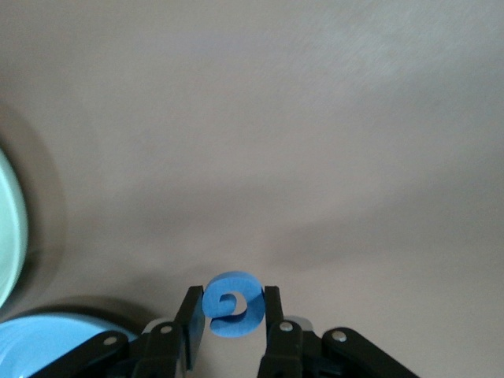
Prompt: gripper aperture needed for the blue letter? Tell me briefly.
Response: In reality, the blue letter is 0.029 m wide.

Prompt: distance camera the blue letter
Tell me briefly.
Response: The estimated depth of the blue letter from the camera is 0.146 m.

